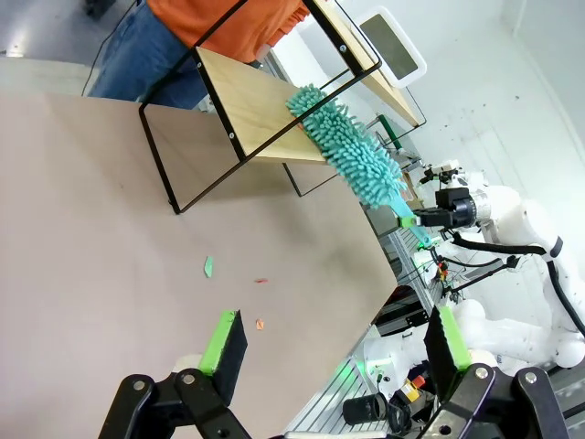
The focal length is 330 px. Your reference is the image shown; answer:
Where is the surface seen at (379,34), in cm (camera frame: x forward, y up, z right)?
(45.0, 29.9, 13.8)

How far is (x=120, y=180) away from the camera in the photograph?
43.0 centimetres

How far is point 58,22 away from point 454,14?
3.439 meters

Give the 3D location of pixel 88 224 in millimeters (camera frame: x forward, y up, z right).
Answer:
(362, 0, -257)

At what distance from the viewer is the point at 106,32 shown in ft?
5.224

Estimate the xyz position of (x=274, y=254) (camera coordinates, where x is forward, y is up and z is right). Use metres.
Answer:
(0.654, -0.060, -0.035)

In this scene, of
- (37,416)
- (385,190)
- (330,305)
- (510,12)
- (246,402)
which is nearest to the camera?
(37,416)

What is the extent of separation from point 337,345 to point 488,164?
3.534 metres

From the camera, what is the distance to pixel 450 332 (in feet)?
0.375

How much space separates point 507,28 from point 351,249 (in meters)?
3.906

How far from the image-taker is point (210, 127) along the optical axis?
675 millimetres

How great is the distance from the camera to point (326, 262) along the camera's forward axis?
2.646ft

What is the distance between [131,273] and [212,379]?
0.339m

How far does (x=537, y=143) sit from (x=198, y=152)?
12.649 ft

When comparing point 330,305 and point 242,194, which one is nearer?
point 242,194

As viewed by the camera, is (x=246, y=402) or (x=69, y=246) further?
(x=246, y=402)

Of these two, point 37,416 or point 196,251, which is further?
point 196,251

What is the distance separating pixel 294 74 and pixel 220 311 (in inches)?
44.03

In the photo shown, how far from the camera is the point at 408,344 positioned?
902 millimetres

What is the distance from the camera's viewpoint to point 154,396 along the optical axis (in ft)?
0.298

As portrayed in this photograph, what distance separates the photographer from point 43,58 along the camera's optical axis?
45.17 inches

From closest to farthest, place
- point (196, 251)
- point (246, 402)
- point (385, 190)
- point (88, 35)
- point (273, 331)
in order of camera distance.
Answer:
point (246, 402) < point (196, 251) < point (273, 331) < point (385, 190) < point (88, 35)

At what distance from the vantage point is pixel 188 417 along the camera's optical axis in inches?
3.68
